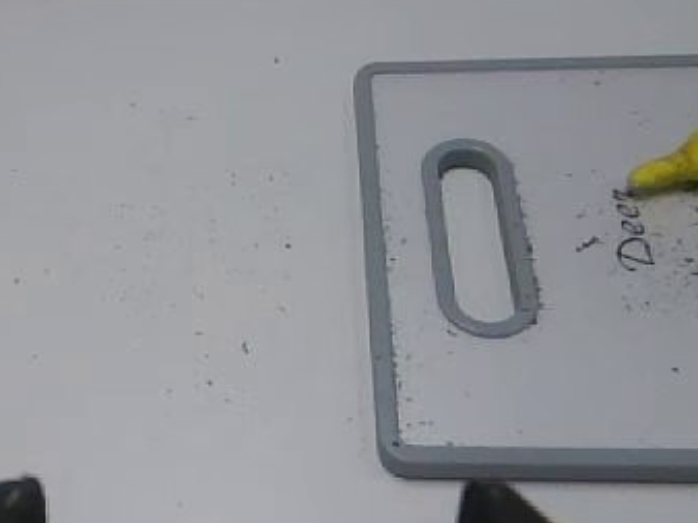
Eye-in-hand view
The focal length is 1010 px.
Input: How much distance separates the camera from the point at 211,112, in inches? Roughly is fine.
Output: Estimated at 20 inches.
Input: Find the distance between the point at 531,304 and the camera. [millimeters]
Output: 419 millimeters, roughly.
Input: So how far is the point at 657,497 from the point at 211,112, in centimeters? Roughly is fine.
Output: ~27 centimeters
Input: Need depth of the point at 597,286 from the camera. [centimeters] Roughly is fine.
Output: The point at 597,286 sits about 43 centimeters away.
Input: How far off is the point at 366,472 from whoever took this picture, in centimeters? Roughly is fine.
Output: Close to 38 centimeters.
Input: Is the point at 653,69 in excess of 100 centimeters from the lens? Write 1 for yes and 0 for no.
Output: 0
